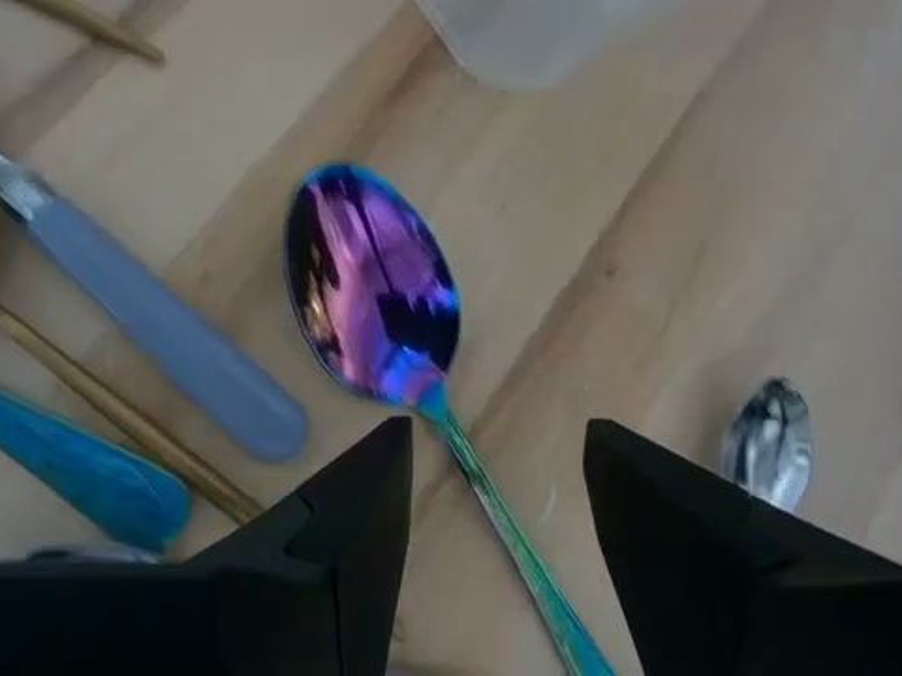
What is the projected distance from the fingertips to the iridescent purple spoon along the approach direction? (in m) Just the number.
0.049
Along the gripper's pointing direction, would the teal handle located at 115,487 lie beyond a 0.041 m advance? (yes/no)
no
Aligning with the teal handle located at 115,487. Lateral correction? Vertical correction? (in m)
0.091 to the left / 0.027 down
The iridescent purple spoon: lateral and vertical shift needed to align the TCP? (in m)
0.030 to the left / 0.019 up
